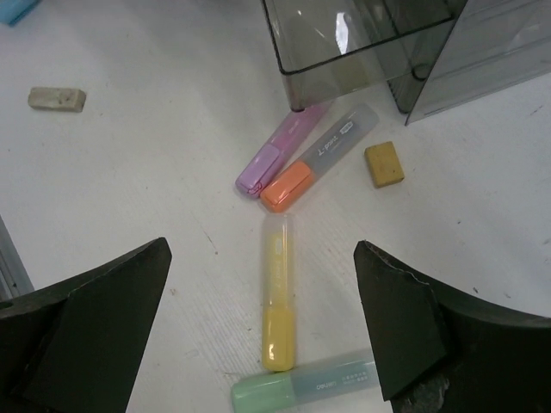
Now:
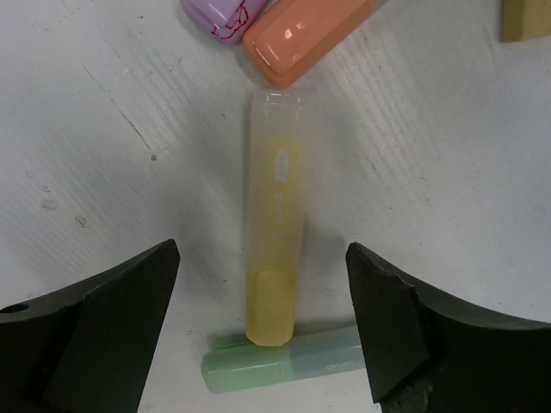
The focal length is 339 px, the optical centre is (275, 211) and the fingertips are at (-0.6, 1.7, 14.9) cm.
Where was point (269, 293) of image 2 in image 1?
[276, 322]
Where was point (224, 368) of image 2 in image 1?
[246, 392]
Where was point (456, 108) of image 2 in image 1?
[365, 218]
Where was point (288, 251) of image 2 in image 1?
[285, 296]
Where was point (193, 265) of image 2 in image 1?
[229, 318]
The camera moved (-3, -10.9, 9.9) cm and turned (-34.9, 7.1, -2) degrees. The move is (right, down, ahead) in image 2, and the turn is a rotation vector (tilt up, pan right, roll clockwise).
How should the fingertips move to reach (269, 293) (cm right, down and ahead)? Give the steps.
Match in image 1: (276, 322)
Lens distortion: small
Without the rotation = (276, 322) rotated by (34.9, -7.1, 2) degrees = (232, 108)
Disparity in y = 108 − 293 = -185 px
Pixels from centre = 108 − 211 = -103 px
Depth = (focal length × move down − pixels from centre × move ahead) / disparity = (339 × (-10.9) − (-103) × 9.9) / (-185) = (-3695.1 − (-1019.7)) / (-185) = -2675.4 / (-185) = 14.5 cm
Right of the camera = (x − centre x) × depth / focal length = (269 − 275) × 14.5 / 339 = -0.3 cm
Down from the camera = (y − centre y) × depth / focal length = (293 − 211) × 14.5 / 339 = 3.5 cm
Offset = (right, down, depth) − fingertips = (-0.3, 3.5, 14.5) − (-0.6, 1.7, 14.9) = (0.3, 1.8, -0.4) cm
Would the fingertips close on that exact spot? yes
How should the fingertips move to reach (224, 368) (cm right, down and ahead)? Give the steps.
Match in image 1: (246, 392)
Lens distortion: small
Without the rotation = (246, 392) rotated by (34.9, -7.1, 2) degrees = (205, 170)
Disparity in y = 170 − 368 = -198 px
Pixels from centre = 170 − 211 = -41 px
Depth = (focal length × move down − pixels from centre × move ahead) / disparity = (339 × (-10.9) − (-41) × 9.9) / (-198) = (-3695.1 − (-405.9)) / (-198) = -3289.2 / (-198) = 16.6 cm
Right of the camera = (x − centre x) × depth / focal length = (224 − 275) × 16.6 / 339 = -2.5 cm
Down from the camera = (y − centre y) × depth / focal length = (368 − 211) × 16.6 / 339 = 7.7 cm
Offset = (right, down, depth) − fingertips = (-2.5, 7.7, 16.6) − (-0.6, 1.7, 14.9) = (-1.9, 6.0, 1.7) cm
Would the fingertips close on that exact spot? no
